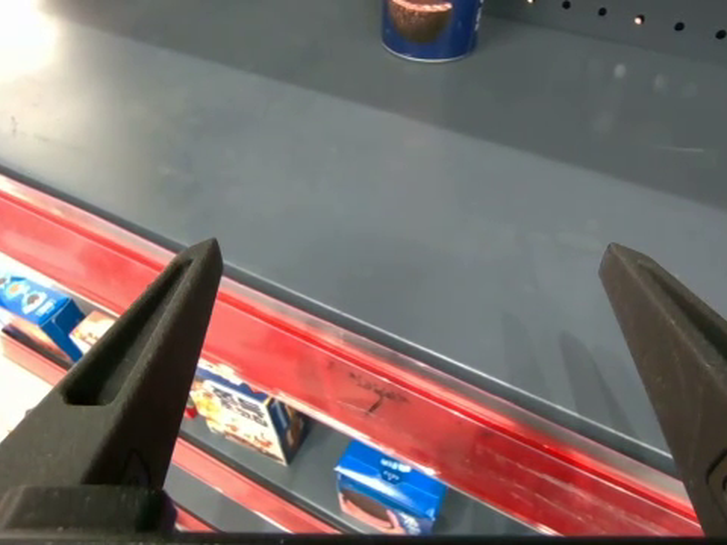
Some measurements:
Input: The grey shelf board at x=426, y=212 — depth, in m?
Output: 0.251 meters or so.
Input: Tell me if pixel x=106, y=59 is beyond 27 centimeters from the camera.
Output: Yes
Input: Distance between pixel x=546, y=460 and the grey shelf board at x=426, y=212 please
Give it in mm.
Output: Straight line: 127 millimeters.
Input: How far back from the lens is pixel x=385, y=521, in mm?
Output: Looks like 445 millimeters.
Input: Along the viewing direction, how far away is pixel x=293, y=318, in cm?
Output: 21.3 centimeters or so.
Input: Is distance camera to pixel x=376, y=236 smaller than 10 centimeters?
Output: No
